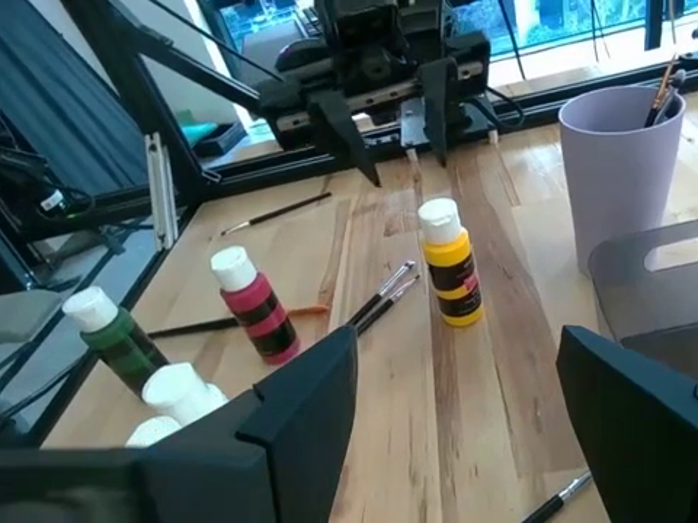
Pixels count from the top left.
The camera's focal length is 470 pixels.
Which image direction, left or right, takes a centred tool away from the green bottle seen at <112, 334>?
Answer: Right
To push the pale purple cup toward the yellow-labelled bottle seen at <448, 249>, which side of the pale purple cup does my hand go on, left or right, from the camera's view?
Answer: Right
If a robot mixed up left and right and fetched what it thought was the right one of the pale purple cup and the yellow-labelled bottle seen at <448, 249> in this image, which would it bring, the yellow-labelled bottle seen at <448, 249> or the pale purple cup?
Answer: The yellow-labelled bottle
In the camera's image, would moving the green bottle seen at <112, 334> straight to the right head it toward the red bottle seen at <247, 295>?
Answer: Yes
